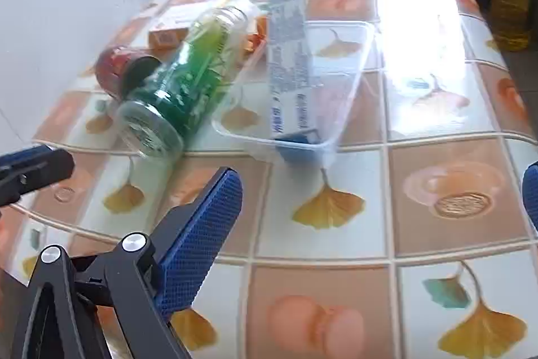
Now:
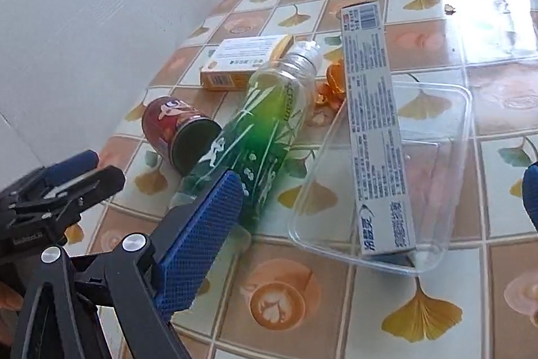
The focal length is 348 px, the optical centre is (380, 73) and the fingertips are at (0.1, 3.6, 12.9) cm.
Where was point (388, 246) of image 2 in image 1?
[293, 128]
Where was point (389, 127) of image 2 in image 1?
[300, 40]
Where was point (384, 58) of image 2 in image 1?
out of view
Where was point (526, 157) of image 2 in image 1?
[427, 84]
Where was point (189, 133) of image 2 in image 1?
[136, 66]
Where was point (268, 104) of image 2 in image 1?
[205, 40]
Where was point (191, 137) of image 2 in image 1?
[138, 69]
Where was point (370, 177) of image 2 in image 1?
[281, 76]
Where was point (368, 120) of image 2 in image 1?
[282, 36]
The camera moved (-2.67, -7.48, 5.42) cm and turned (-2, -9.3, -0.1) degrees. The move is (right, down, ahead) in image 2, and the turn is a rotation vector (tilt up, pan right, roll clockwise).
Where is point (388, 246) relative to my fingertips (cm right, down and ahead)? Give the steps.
Same point in image 1: (293, 128)
Lens distortion: too large to triangulate
Depth ≈ 19.4 cm
Right of the camera ≈ 0.5 cm
Down from the camera ≈ 10.5 cm
Offset = (right, down, depth) - fingertips = (0.5, 10.5, 19.4) - (0.1, 3.6, 12.9) = (0.4, 6.9, 6.5) cm
Between the fingers? no
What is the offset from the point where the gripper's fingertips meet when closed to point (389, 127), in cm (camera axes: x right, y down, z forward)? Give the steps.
Same point in image 1: (300, 40)
Lens distortion: small
Corrected for the turn = (300, 40) rotated by (2, 9.3, 0.1) degrees = (358, 29)
Disparity in y = 29 - 127 = -98 px
Pixels from centre = 29 - 73 = -44 px
Depth = (focal length · move down - pixels from centre · move ahead) / disparity = (348 · (-7.48) - (-44) · 5.42) / (-98) = (-2603.04 - (-238.48)) / (-98) = -2364.56 / (-98) = 24.1 cm
Right of the camera = (x - centre x) · depth / focal length = (389 - 380) · 24.1 / 348 = 0.6 cm
Down from the camera = (y - centre y) · depth / focal length = (127 - 73) · 24.1 / 348 = 3.7 cm
Offset = (right, down, depth) - fingertips = (0.6, 3.7, 24.1) - (0.1, 3.6, 12.9) = (0.5, 0.1, 11.2) cm
Between the fingers? no
